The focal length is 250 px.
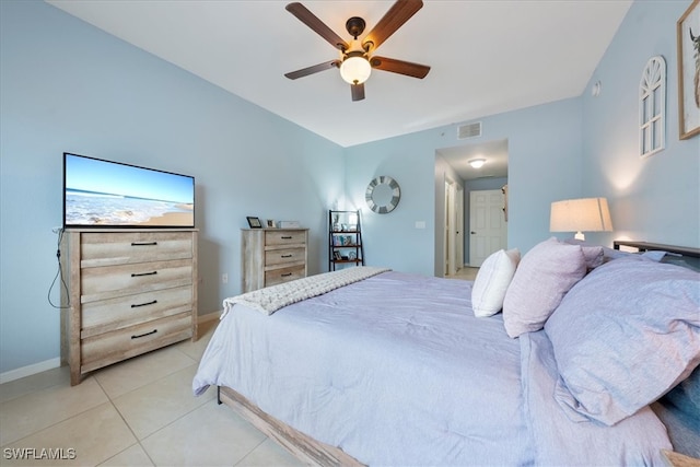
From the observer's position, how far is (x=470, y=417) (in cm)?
72

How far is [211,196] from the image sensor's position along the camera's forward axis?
2.80 metres

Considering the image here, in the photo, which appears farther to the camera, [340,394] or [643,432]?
[340,394]

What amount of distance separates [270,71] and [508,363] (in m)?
2.95

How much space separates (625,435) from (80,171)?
9.59 ft

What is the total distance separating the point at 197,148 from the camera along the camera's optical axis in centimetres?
267

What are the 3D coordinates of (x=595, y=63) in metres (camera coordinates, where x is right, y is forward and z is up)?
(2.31, 2.38, 1.59)

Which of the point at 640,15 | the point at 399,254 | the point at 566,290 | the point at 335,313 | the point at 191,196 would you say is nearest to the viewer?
the point at 566,290

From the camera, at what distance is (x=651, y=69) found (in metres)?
1.46

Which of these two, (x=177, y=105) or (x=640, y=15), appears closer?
(x=640, y=15)

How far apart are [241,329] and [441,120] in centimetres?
364

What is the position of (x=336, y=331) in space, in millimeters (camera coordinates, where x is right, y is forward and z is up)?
(-57, 1058, -412)

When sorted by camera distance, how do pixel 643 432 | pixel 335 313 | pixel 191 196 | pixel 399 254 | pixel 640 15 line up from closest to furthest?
pixel 643 432 → pixel 335 313 → pixel 640 15 → pixel 191 196 → pixel 399 254

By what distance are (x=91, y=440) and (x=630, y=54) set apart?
3.96m

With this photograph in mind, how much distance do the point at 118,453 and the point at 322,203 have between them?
355cm

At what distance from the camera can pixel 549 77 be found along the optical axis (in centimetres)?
260

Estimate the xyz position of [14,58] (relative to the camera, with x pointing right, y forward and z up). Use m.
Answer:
(-2.25, 1.70, 1.17)

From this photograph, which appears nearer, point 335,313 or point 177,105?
point 335,313

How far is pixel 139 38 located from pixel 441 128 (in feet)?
11.7

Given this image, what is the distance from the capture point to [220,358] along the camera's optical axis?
1372 millimetres

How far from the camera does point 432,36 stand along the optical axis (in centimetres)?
205

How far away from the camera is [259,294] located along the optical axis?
4.92ft

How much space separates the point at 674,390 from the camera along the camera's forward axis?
634 millimetres
